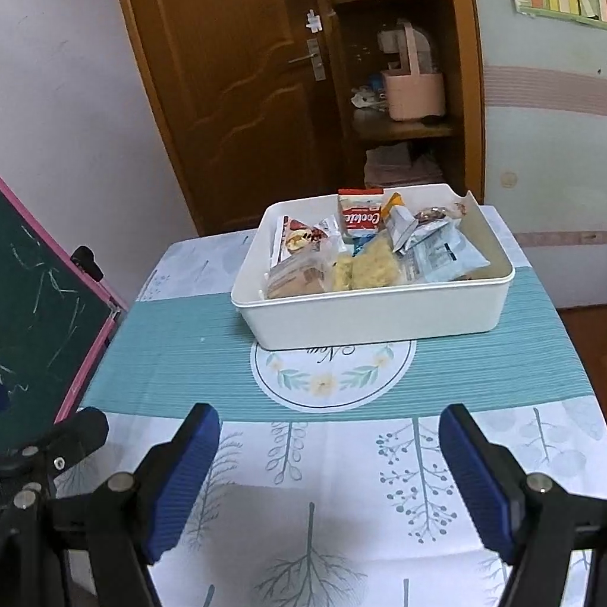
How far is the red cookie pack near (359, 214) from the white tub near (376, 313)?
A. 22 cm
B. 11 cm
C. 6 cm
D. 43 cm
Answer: A
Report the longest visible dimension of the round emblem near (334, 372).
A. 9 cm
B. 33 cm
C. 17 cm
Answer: C
